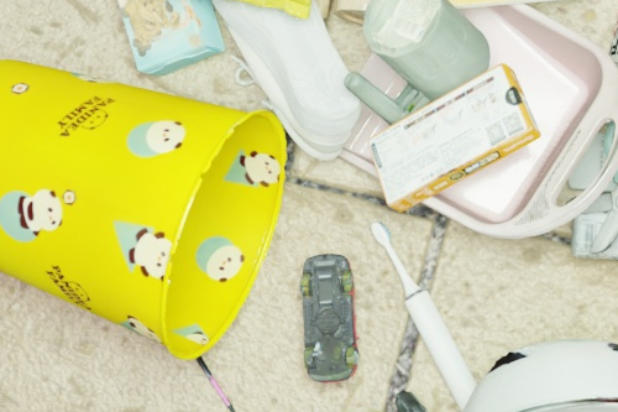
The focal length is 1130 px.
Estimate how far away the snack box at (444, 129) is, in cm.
103.1
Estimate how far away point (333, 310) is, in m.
1.06
